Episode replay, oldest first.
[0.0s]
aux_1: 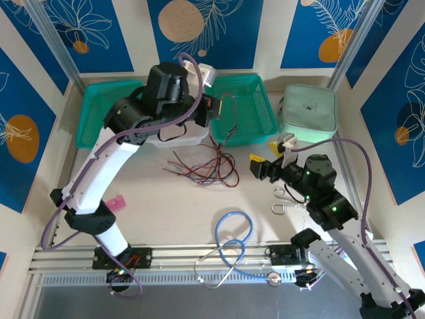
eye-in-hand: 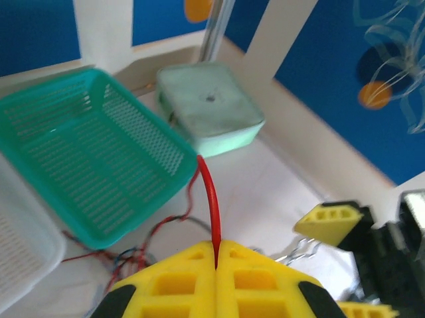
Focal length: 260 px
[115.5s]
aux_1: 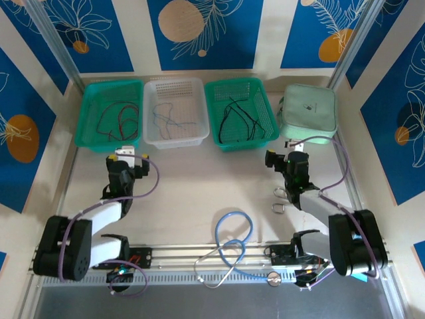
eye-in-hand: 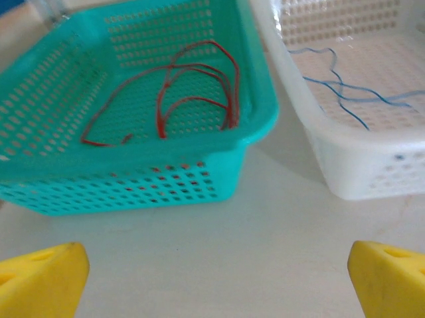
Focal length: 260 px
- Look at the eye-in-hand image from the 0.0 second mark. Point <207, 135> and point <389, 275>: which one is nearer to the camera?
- Point <389, 275>.
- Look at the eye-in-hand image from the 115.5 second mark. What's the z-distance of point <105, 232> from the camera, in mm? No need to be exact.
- 236 mm.
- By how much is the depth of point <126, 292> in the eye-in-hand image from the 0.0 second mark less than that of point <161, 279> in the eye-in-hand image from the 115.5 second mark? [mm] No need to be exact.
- 136 mm.
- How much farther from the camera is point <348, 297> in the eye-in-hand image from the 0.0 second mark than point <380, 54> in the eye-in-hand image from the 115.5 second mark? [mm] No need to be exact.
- 213 mm.
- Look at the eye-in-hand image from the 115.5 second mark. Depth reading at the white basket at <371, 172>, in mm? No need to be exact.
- 164 mm.
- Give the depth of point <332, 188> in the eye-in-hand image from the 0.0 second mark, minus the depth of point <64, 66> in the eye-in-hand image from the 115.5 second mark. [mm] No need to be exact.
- 411 mm.
